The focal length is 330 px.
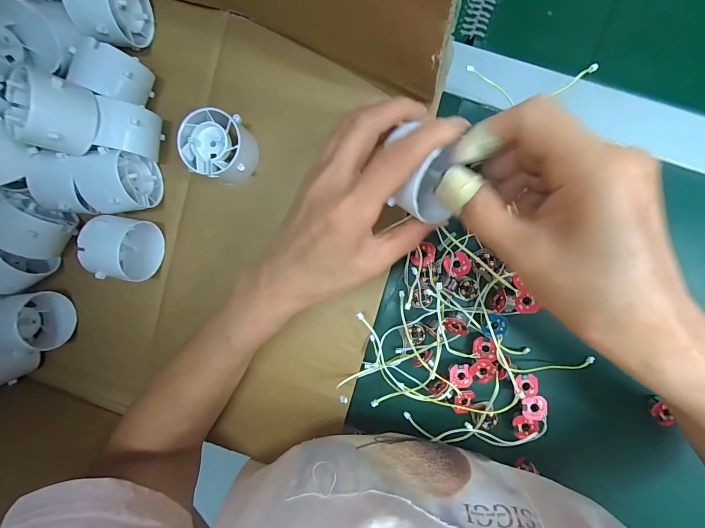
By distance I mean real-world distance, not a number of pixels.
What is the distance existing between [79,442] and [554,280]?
49.5cm

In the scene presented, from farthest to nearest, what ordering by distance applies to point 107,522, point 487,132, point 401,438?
1. point 401,438
2. point 107,522
3. point 487,132

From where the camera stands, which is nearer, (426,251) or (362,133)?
(362,133)

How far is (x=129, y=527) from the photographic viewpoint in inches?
7.08

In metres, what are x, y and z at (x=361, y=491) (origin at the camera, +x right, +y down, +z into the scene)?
(0.005, 0.127, 0.184)

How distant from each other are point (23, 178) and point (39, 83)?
0.248ft

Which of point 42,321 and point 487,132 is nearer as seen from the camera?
point 487,132

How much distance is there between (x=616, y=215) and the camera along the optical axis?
12.2 centimetres

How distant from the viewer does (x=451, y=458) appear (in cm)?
22.6

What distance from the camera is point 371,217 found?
0.170m

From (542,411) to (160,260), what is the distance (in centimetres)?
34.4

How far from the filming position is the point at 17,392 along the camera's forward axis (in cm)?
30.1

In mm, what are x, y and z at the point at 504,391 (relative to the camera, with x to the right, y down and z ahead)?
(127, 107, 277)

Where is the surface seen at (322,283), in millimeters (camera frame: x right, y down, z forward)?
(-17, 11, 190)

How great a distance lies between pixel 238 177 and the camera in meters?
0.258

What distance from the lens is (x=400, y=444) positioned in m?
0.236

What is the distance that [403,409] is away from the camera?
28.9cm

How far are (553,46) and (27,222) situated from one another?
16.97 inches

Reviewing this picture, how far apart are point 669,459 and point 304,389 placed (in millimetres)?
289

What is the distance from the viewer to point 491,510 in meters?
0.191

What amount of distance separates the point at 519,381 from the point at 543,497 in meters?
0.082

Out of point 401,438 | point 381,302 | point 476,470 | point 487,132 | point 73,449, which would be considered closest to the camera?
point 487,132

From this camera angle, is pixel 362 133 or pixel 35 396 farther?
pixel 35 396
